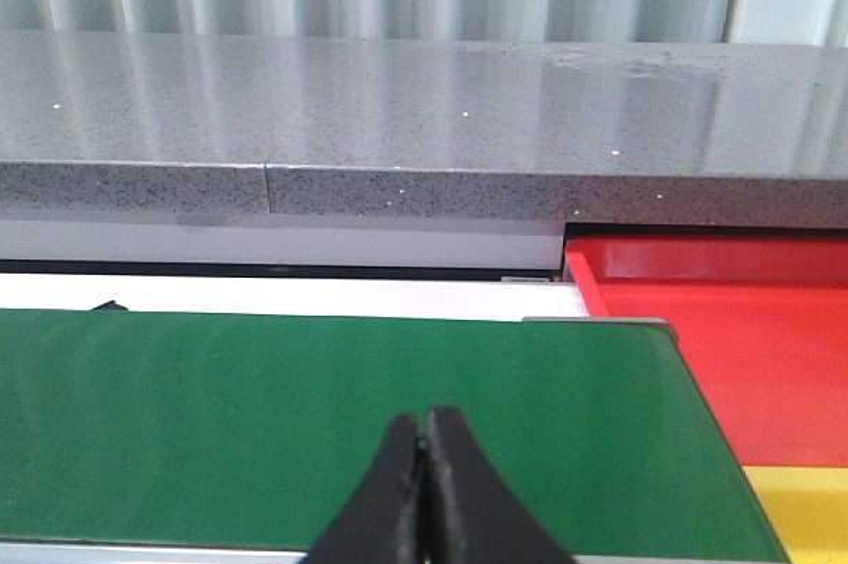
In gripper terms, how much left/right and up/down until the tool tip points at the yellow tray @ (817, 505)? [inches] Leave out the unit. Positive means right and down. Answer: (+6.9, +5.3)
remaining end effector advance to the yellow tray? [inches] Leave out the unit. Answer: 6.3
